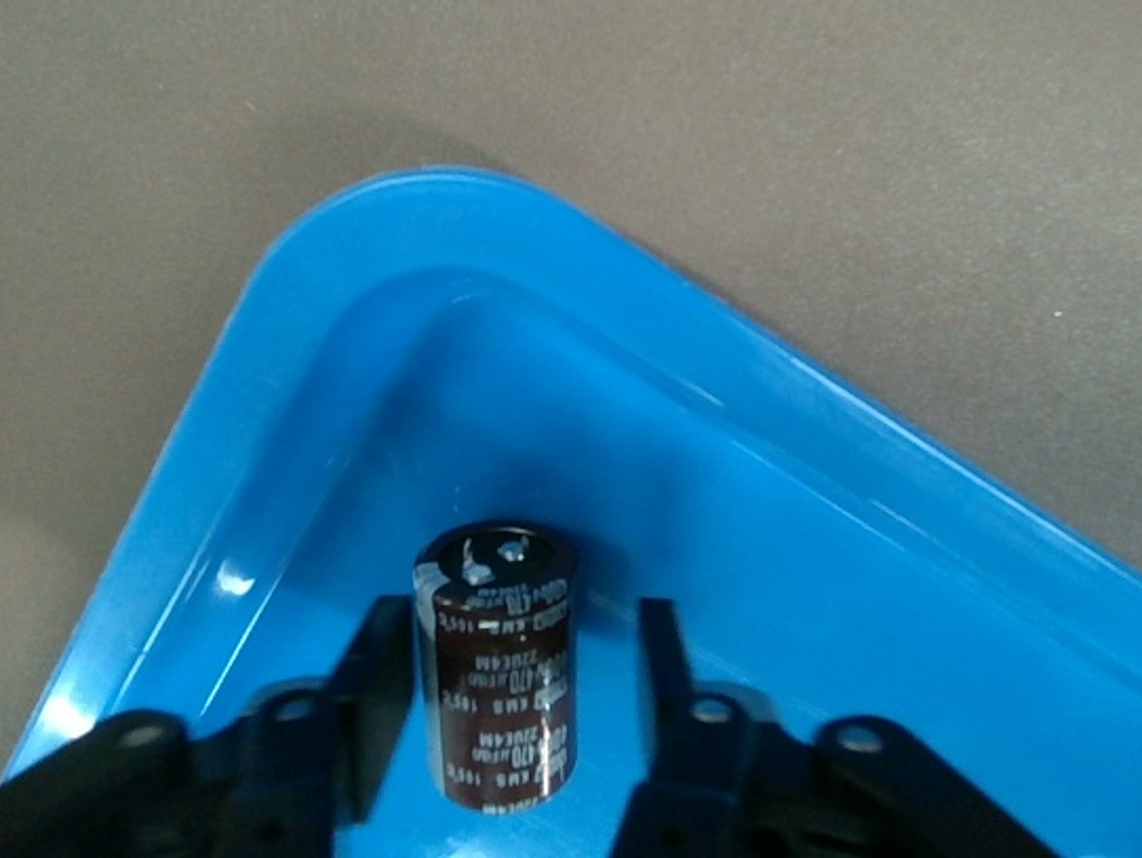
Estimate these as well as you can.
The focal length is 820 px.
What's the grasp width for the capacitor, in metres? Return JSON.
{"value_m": 0.027}
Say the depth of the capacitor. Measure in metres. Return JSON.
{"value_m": 0.135}
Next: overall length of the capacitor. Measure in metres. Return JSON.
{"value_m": 0.051}
